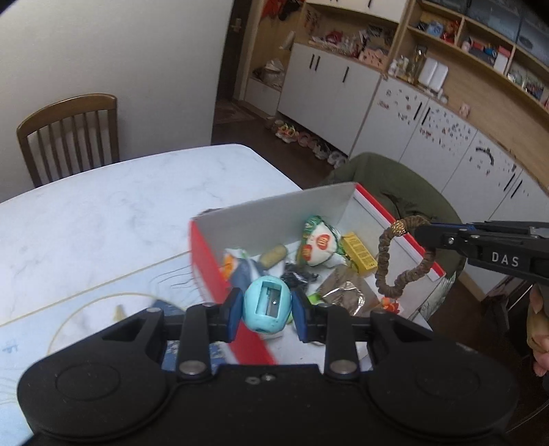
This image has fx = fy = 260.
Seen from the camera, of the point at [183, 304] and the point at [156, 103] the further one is the point at [156, 103].
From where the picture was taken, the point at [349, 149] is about 201 centimeters away.
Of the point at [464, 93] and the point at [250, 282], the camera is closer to the point at [250, 282].
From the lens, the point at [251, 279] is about 29 centimeters away.
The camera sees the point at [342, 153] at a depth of 216 centimeters.
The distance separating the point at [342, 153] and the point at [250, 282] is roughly 214 centimeters.
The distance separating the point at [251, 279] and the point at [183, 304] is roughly 10 centimeters.
